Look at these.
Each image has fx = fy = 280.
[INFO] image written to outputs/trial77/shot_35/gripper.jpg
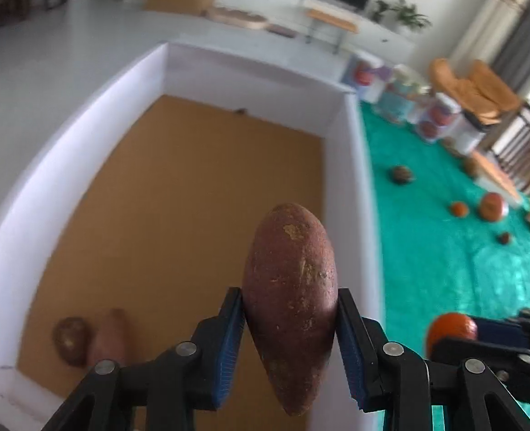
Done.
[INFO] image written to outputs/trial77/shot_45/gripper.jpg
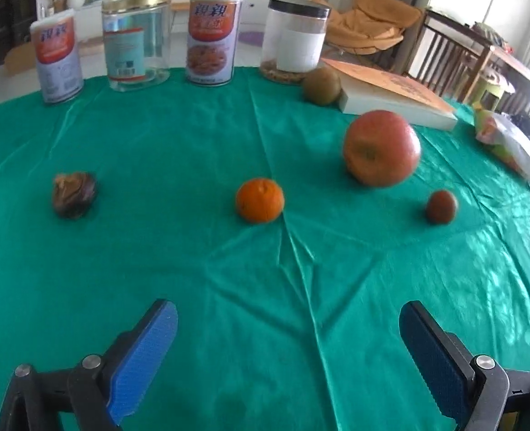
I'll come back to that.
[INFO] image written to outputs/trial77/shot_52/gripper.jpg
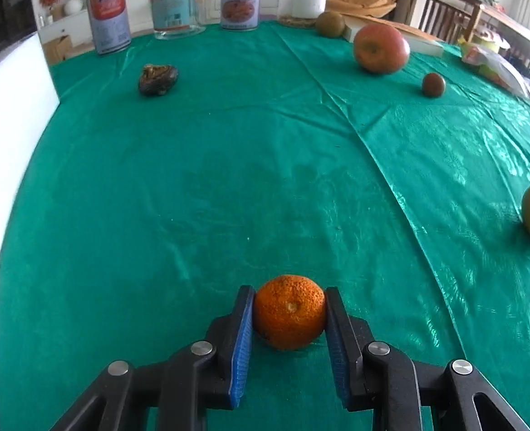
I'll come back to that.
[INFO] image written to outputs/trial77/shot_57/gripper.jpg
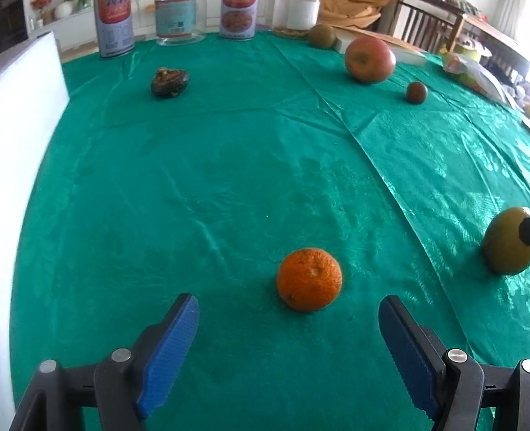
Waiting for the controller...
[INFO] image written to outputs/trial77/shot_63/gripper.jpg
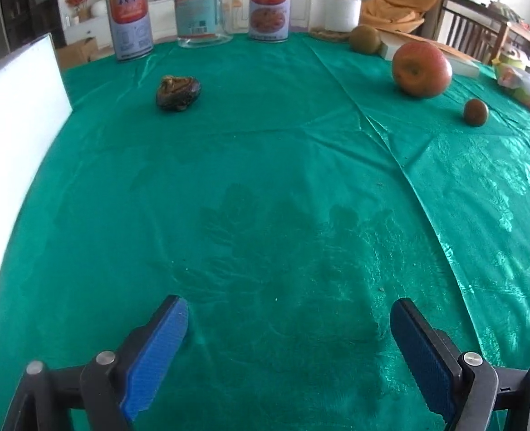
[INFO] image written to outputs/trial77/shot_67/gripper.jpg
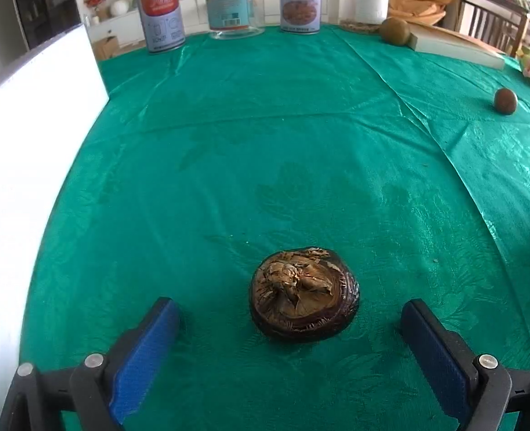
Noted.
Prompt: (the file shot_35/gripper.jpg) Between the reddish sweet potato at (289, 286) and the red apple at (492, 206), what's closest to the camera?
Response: the reddish sweet potato

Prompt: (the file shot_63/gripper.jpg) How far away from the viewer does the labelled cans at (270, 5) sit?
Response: 31 cm

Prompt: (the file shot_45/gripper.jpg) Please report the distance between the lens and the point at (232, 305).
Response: 16 cm

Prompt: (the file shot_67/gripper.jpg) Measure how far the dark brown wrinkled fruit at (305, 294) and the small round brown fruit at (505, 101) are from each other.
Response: 30 cm

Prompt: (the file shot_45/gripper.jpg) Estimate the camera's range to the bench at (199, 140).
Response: 25 cm

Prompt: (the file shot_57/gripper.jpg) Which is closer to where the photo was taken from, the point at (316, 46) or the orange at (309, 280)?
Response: the orange at (309, 280)

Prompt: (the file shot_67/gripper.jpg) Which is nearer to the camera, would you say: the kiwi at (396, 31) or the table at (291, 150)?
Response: the table

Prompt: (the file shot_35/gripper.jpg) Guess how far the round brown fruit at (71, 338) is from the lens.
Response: 17 cm

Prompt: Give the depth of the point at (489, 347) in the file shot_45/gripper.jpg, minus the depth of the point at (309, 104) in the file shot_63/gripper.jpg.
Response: -9 cm

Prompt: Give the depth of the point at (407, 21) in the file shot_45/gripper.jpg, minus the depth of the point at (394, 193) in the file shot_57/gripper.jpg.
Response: 131 cm

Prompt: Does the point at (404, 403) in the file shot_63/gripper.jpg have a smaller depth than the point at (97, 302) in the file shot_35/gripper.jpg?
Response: yes

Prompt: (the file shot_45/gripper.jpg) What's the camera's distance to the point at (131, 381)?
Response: 7 cm

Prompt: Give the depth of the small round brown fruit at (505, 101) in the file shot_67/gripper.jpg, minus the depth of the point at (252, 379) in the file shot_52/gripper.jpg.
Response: 9 cm

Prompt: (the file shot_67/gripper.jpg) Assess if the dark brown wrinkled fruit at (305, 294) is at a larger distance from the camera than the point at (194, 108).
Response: no

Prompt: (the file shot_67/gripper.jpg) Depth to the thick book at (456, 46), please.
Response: 30 cm

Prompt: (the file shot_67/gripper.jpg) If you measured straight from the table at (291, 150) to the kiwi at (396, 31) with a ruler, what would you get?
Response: 31 cm

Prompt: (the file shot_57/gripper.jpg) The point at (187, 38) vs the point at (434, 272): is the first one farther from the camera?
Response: yes

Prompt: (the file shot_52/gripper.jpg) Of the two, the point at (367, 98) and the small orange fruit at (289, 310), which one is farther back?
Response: the point at (367, 98)

